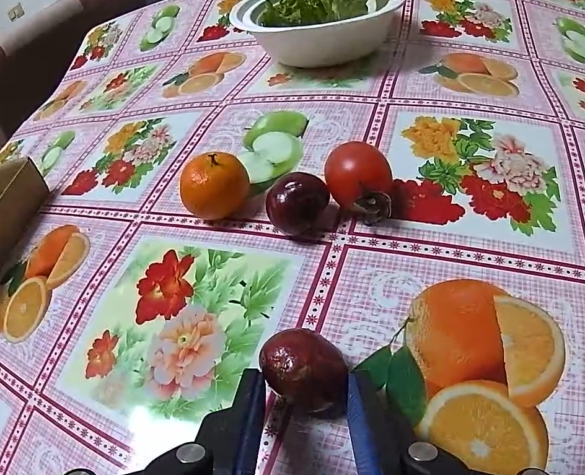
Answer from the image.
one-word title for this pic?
Fruit
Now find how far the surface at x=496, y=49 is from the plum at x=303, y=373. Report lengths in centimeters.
32.9
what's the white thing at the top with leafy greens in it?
It's a white bowl.
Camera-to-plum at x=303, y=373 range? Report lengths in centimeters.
10.9
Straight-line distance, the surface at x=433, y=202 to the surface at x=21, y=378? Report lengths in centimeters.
23.1
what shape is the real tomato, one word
Round
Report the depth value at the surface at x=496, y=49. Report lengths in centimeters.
28.1
